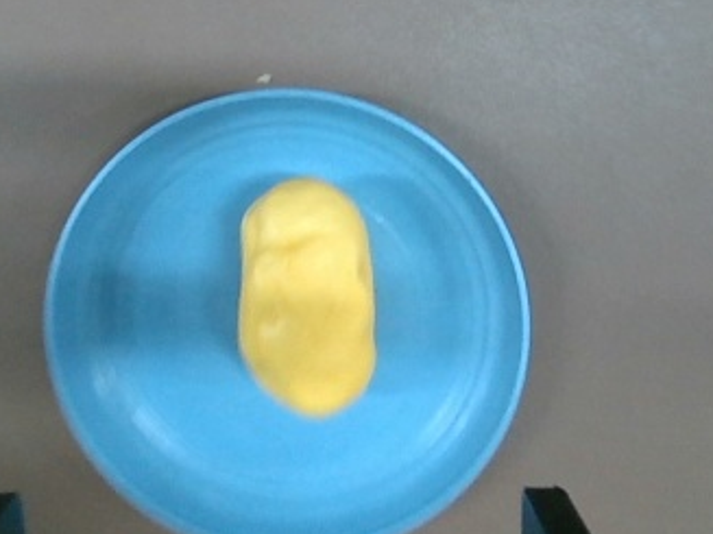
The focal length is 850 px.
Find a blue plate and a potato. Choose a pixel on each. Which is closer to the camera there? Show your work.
Blue plate: pixel (131, 393), depth ≈ 36.5 cm
Potato: pixel (308, 295), depth ≈ 31.6 cm
Depths: 31.6 < 36.5
Closer: potato
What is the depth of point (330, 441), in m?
0.367
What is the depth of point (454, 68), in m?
0.346
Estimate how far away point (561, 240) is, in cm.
35.4
